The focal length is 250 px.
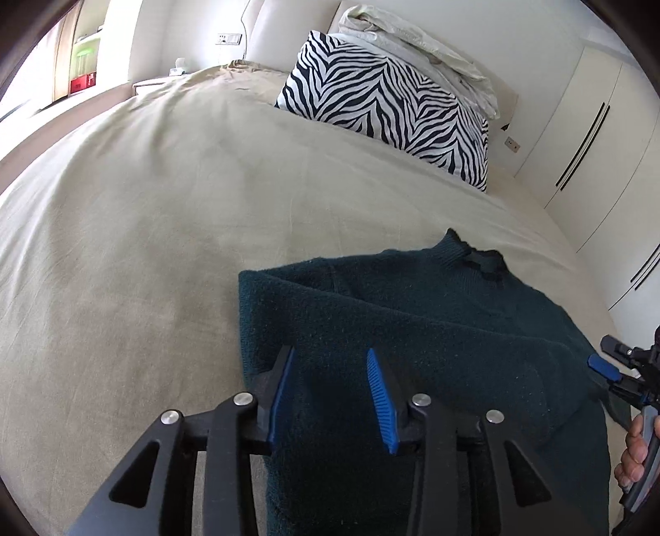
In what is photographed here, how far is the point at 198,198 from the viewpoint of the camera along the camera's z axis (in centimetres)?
19.5

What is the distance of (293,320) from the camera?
0.492ft

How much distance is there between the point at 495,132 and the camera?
4.594 ft

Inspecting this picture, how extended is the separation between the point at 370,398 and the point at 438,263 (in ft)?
0.497

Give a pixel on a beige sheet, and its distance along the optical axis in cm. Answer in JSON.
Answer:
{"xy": [165, 226], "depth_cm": 16.3}

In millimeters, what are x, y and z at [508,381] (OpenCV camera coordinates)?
(161, 87, 173)

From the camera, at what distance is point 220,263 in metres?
0.161

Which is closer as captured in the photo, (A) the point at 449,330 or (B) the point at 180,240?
(B) the point at 180,240

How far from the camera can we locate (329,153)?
1.107 feet

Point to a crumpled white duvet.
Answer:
(420, 45)

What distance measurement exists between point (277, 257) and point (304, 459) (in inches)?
5.28

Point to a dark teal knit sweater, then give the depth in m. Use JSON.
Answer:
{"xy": [433, 330], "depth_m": 0.182}

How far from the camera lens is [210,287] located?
147 millimetres

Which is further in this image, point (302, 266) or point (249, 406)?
point (302, 266)

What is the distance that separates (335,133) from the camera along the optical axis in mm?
429

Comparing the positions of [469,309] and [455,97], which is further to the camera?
[455,97]

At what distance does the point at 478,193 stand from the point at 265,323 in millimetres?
597

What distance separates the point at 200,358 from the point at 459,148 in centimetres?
70.3

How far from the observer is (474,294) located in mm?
225

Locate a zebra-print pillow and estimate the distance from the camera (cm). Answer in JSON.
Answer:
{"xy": [384, 103], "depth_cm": 47.6}

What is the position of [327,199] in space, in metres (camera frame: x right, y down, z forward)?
(-0.002, -0.088, 0.252)
